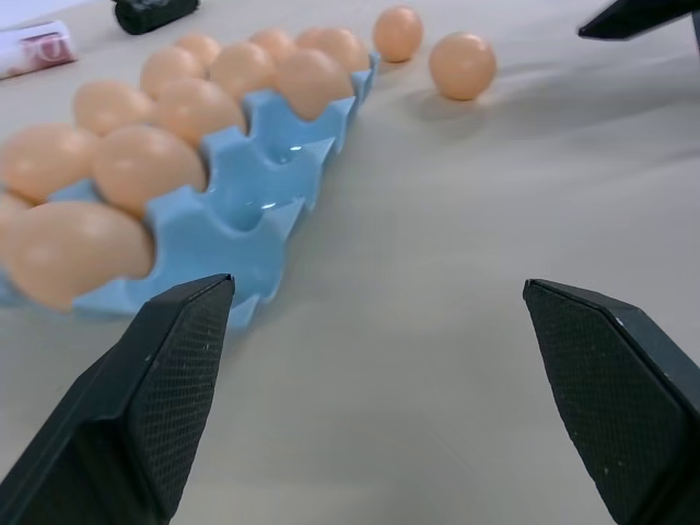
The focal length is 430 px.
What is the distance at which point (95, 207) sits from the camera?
140 mm

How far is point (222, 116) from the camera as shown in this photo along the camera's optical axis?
0.20 m

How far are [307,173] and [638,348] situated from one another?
140mm

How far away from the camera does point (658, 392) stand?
0.198 feet

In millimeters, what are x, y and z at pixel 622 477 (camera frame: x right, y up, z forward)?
(43, -34, 67)

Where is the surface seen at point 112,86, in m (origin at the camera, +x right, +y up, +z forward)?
(-0.118, 0.089, 0.212)

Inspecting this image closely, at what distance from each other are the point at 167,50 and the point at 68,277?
18.0 cm

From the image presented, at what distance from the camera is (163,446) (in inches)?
2.55

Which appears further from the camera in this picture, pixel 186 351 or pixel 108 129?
pixel 108 129

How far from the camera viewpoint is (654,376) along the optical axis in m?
0.06

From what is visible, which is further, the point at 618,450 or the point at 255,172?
the point at 255,172

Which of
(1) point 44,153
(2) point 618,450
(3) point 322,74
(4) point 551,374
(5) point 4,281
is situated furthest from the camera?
(3) point 322,74

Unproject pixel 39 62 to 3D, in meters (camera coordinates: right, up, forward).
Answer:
(-0.308, 0.202, 0.423)

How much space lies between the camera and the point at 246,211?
0.600ft

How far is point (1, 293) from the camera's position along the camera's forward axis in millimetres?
131

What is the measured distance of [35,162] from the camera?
0.547 ft

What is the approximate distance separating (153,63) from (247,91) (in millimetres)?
66

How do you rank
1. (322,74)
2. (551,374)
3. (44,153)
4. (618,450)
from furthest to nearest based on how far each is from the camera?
(322,74) > (44,153) > (551,374) > (618,450)

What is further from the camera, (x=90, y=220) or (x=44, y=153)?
(x=44, y=153)

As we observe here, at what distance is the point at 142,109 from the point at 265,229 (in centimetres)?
11.4

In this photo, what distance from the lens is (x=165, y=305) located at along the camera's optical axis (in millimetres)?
74

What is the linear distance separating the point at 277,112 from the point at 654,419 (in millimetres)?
200

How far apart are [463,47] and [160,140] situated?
184 mm
